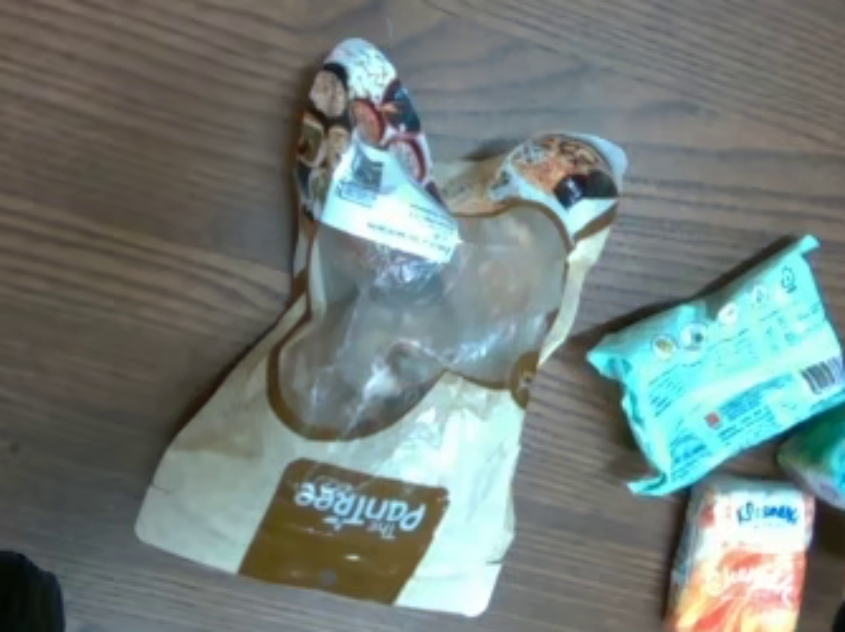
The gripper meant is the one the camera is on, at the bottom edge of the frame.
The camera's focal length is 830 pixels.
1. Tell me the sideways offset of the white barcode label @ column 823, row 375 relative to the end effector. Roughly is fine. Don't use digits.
Right seventeen centimetres
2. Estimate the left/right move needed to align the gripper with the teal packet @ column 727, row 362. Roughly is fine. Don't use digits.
Right twelve centimetres
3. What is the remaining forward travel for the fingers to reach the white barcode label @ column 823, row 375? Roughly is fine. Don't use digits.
Twenty-four centimetres
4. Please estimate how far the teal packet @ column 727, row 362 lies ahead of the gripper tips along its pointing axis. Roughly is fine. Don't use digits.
Twenty-four centimetres
